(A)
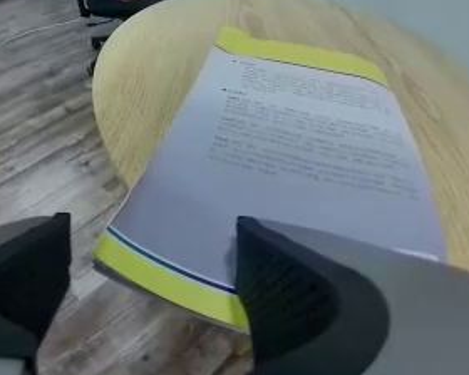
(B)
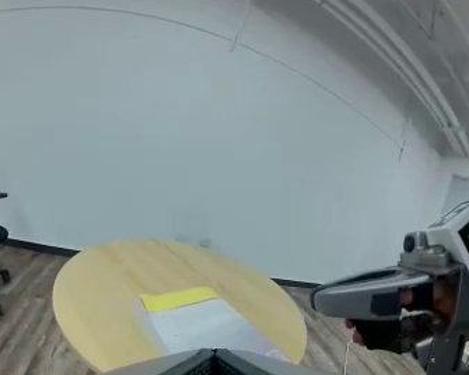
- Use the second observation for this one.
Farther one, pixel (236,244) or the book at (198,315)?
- pixel (236,244)
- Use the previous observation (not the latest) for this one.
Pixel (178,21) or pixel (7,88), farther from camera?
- pixel (7,88)
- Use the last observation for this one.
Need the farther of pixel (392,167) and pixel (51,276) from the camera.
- pixel (392,167)
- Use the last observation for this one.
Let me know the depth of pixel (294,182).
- 213.7 cm
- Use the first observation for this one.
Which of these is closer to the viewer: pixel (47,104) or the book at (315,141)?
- the book at (315,141)
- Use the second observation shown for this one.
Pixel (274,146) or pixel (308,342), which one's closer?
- pixel (308,342)
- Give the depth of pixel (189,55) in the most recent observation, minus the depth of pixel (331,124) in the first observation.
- 150.3 cm
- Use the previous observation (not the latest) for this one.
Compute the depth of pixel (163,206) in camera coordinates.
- 13.9 cm
